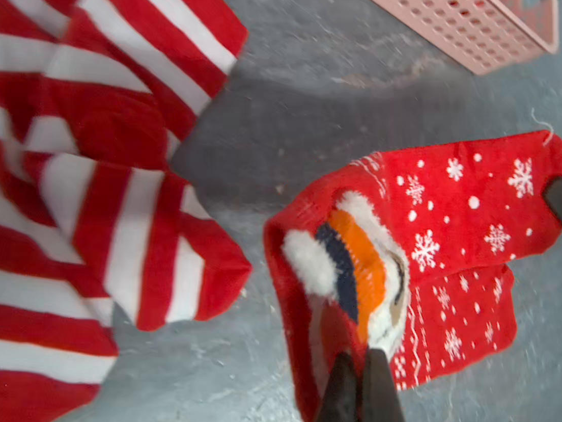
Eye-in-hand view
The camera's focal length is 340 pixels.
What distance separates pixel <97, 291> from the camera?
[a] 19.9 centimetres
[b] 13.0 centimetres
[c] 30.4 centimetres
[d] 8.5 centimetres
a
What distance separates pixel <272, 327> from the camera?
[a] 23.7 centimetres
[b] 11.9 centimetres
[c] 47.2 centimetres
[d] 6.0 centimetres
a
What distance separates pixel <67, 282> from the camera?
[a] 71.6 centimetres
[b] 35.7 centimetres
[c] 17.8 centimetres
c
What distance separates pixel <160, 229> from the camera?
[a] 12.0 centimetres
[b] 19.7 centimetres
b
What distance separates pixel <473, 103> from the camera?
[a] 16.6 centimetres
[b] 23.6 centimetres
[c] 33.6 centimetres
c
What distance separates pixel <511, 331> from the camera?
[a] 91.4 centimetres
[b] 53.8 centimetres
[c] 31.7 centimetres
c
